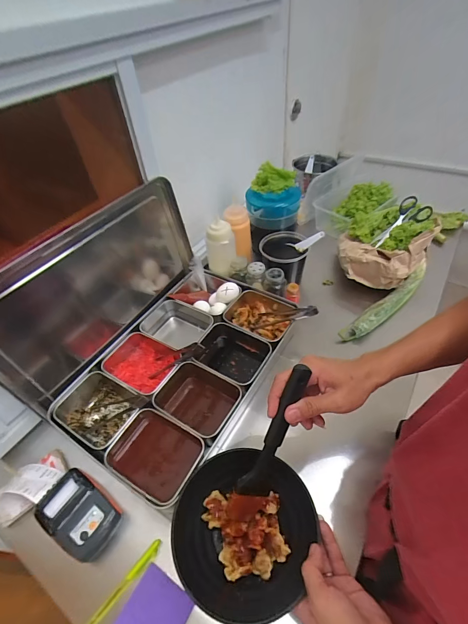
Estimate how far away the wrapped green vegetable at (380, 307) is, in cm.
70.9
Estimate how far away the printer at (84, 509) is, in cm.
47.0
